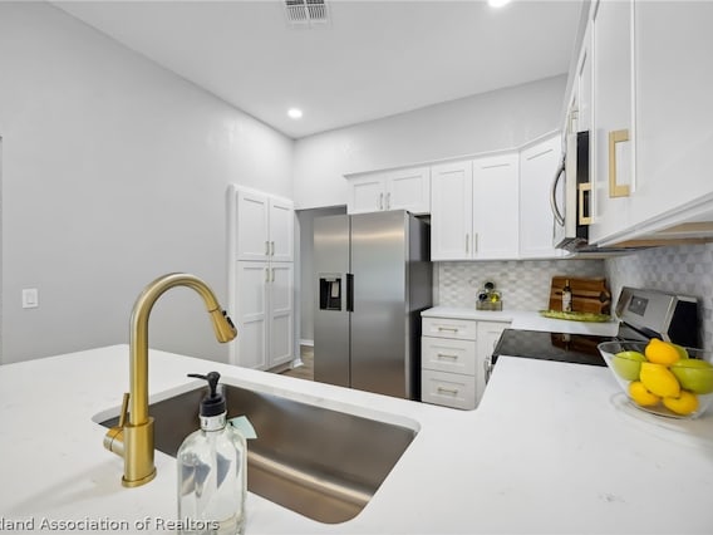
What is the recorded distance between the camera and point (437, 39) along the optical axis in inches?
92.4

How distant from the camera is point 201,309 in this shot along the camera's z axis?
2.86 metres

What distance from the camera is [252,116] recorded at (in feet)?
11.4

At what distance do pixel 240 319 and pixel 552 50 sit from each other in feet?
11.6

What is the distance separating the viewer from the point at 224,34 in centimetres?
230

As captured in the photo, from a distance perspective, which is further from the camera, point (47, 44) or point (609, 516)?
point (47, 44)

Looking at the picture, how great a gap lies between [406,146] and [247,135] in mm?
1698

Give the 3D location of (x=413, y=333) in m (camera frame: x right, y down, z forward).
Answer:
(0.49, 0.57, 2.77)

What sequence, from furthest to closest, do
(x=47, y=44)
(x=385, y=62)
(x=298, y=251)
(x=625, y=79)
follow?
(x=298, y=251) > (x=385, y=62) > (x=47, y=44) > (x=625, y=79)

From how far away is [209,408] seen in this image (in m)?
0.42

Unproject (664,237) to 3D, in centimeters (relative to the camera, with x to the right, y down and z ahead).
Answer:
(79, -8, 83)

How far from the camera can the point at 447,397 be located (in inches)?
104

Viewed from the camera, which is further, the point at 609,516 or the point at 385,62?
the point at 385,62

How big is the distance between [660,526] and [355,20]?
2.70 metres

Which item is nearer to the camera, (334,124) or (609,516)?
(609,516)

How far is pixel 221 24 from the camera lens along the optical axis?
2208 mm

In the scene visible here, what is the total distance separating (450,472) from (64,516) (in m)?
0.59

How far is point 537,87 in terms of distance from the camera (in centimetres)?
284

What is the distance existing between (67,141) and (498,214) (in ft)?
10.4

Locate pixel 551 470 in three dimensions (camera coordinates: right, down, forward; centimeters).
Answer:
(34, 36, 57)

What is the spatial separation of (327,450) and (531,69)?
3207 mm

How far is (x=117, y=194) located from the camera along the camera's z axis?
7.55 feet

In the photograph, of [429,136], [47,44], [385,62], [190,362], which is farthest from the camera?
[429,136]
